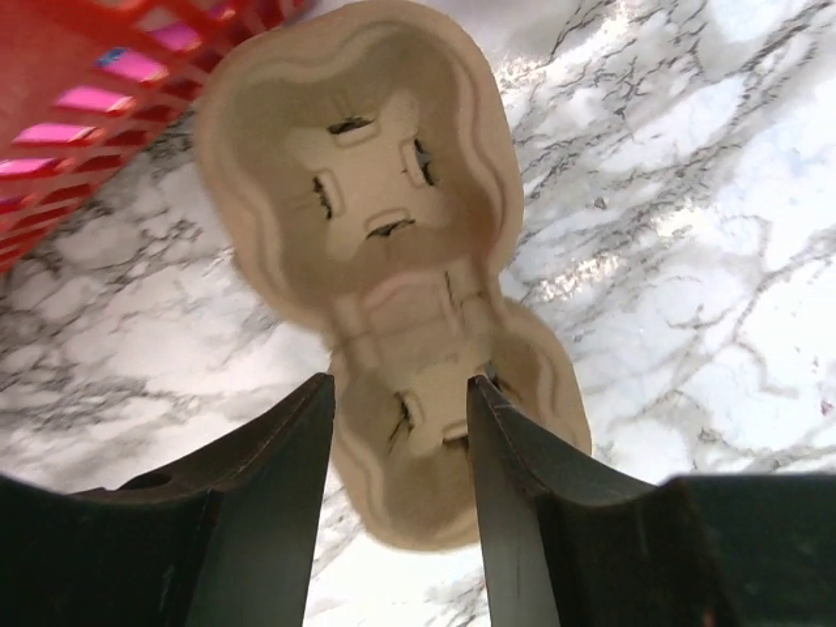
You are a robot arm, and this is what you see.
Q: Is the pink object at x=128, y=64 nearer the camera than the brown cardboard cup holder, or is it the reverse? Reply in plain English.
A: Between the pink object at x=128, y=64 and the brown cardboard cup holder, the one closer to the camera is the pink object.
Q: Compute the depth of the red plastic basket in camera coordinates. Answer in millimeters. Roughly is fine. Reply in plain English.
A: The red plastic basket has a depth from the camera of 133 mm.
